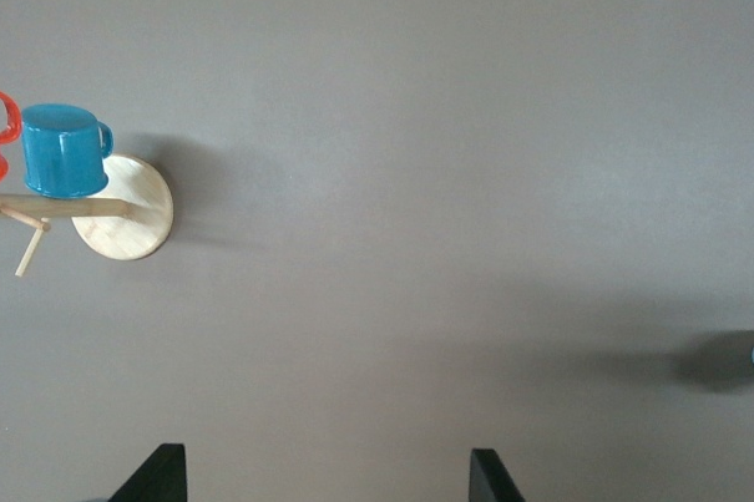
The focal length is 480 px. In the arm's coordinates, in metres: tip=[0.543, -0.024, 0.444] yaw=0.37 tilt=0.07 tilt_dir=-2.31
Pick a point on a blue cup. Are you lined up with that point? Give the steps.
Blue cup: pixel (69, 145)
Spot straight below the gripper: (374, 299)
Gap right in the picture ≈ -0.274 m
Gap up in the picture ≈ 0.171 m
Picture right, in the arm's axes = (cos(yaw), sin(yaw)) = (cos(0.37), sin(0.37)) = (0.932, 0.362)
Picture up, in the arm's axes = (-sin(yaw), cos(yaw)) = (-0.362, 0.932)
Move = gap right × picture right + gap up × picture up = -0.274 × (0.932, 0.362) + 0.171 × (-0.362, 0.932) = (-0.317, 0.060) m
Target = tip + move = (0.543, -0.024) + (-0.317, 0.060) = (0.226, 0.036) m
Length of the move = √((-0.317)² + 0.060²) = 0.323 m
Lined up (within 0.02 m)? 0.323 ≥ 0.02, so no
